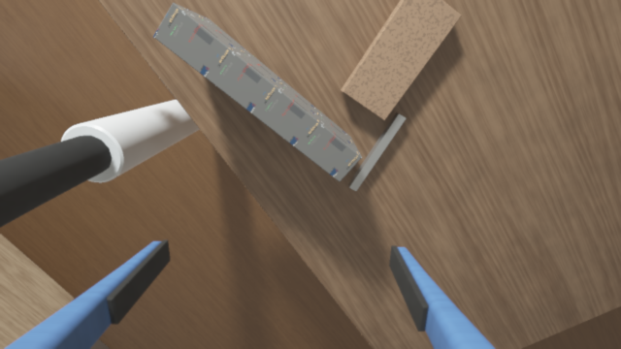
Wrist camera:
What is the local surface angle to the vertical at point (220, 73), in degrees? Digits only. 90
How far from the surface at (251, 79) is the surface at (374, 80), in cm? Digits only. 17.0
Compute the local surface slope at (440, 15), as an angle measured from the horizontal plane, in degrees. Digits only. 0
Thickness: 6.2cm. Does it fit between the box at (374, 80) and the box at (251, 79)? No.
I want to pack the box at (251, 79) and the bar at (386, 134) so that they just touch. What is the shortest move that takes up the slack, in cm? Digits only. 3.9
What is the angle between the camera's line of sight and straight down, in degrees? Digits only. 20
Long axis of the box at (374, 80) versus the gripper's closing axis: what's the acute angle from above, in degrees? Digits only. 58
